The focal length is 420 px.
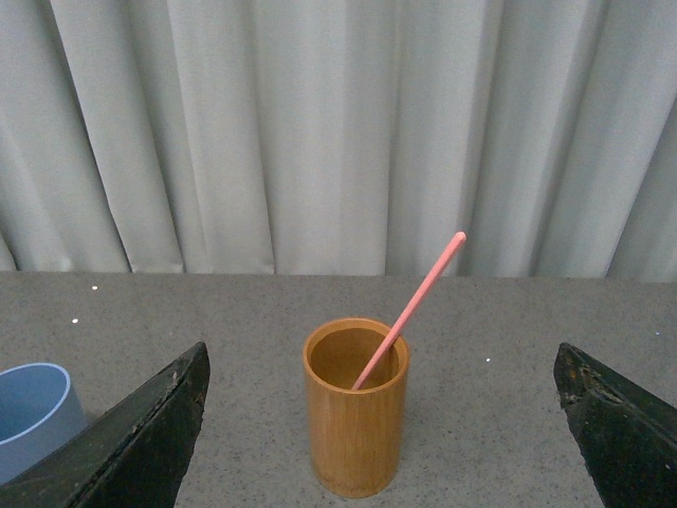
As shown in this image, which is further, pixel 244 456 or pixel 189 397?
pixel 244 456

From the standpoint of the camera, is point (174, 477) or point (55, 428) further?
point (55, 428)

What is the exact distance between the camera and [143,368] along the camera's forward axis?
0.48 metres

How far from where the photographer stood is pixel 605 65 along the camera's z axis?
54.0 centimetres

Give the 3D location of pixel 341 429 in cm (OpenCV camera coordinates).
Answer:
(0.2, 12.5, 30.9)

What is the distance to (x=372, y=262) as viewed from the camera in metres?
0.64

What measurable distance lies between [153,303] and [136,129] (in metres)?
0.23

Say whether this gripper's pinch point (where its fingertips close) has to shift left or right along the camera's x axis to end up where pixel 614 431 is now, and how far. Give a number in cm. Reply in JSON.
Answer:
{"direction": "right", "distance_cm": 4.5}

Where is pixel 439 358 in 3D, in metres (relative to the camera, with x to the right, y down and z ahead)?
(0.117, 0.116, 0.491)

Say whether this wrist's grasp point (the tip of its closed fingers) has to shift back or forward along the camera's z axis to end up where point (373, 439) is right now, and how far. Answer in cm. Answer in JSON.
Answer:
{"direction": "forward", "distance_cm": 21.4}

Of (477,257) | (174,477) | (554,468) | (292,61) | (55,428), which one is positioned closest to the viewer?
(174,477)

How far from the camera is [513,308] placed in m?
0.57

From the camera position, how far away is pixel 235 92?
509 mm

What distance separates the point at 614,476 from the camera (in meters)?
0.08

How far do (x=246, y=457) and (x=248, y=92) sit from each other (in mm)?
411

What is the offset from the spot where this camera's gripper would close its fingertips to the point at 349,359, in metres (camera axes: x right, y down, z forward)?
(0.001, 0.064, 0.265)

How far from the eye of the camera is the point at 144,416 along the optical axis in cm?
7.3

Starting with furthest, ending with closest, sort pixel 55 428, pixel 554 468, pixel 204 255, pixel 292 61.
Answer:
pixel 204 255
pixel 292 61
pixel 554 468
pixel 55 428

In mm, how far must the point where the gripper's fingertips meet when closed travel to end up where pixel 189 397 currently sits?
42

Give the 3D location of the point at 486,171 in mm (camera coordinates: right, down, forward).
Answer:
(217, -129, 620)

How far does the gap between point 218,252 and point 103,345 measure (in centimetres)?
19.7

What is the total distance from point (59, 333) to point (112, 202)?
18.4 centimetres

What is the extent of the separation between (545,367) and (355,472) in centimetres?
27.0

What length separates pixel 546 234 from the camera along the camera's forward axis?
26.45 inches

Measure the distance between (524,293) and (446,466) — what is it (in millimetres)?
315

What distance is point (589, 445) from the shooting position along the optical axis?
0.286 ft

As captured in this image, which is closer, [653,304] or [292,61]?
[292,61]
